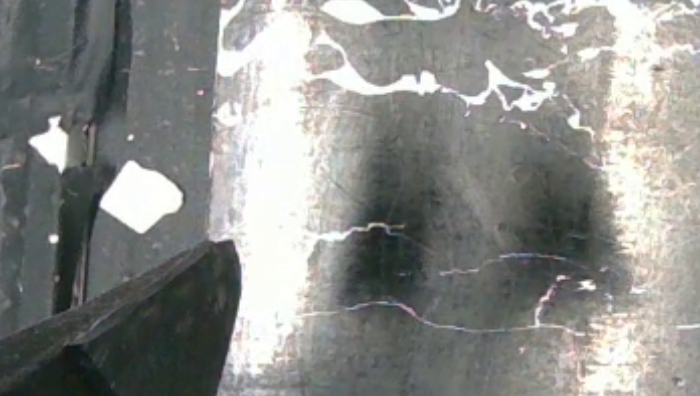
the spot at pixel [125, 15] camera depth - 251 mm
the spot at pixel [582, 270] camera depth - 231 mm
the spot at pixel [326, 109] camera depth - 236 mm
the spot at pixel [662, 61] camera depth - 222 mm
